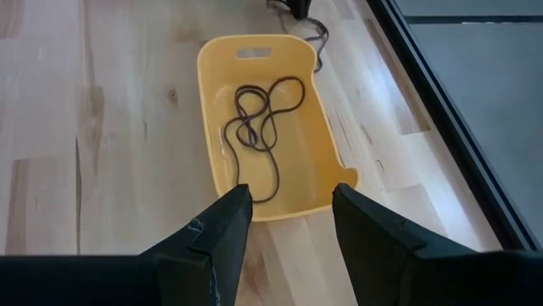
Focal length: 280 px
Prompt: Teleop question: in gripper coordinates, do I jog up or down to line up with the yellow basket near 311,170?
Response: down

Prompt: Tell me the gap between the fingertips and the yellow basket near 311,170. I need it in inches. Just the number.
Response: 5.7

